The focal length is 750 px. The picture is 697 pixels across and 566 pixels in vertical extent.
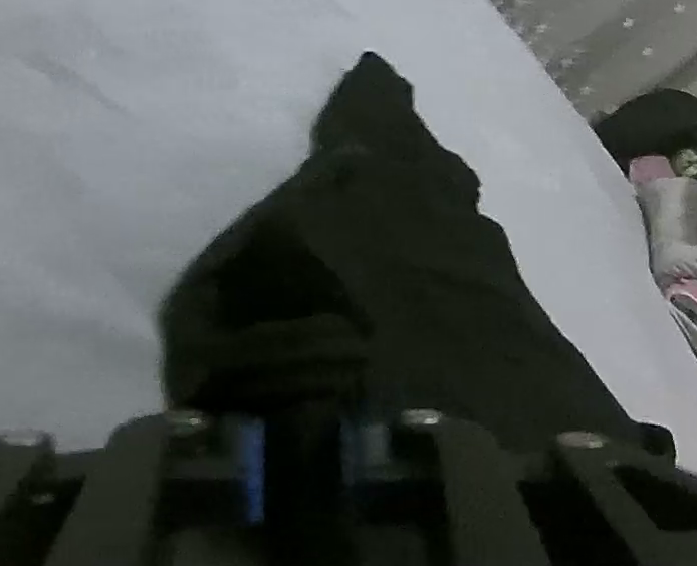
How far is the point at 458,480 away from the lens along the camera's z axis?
0.290ft

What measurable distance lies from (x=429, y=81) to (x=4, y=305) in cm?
38.0

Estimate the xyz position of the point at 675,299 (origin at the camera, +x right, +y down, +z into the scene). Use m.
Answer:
(0.402, 0.027, 0.871)

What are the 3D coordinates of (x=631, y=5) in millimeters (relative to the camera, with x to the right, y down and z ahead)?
(867, -816, 2061)

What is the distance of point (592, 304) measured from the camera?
48.6 centimetres

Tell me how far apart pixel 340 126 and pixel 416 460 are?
185mm

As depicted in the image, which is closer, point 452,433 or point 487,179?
point 452,433

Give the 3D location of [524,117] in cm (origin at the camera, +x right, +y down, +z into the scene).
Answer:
(17.3, -15.8, 71.0)

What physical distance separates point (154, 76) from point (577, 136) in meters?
0.96

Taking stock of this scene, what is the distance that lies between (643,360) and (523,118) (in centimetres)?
27.3

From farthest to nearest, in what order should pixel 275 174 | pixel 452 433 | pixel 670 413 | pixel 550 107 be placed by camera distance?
pixel 550 107
pixel 670 413
pixel 275 174
pixel 452 433

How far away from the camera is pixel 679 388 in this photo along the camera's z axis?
0.61 metres

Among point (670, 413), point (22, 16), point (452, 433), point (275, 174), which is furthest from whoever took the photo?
point (670, 413)

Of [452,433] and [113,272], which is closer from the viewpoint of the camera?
[452,433]

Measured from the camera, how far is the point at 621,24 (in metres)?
2.09

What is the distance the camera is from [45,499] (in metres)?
0.08

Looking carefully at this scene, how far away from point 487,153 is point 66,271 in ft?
1.25

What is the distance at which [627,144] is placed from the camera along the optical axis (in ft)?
5.66

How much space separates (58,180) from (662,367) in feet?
1.86

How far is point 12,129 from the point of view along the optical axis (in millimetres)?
138

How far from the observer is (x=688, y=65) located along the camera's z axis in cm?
209.1

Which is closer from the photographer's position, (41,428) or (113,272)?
(41,428)

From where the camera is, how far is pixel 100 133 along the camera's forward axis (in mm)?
162
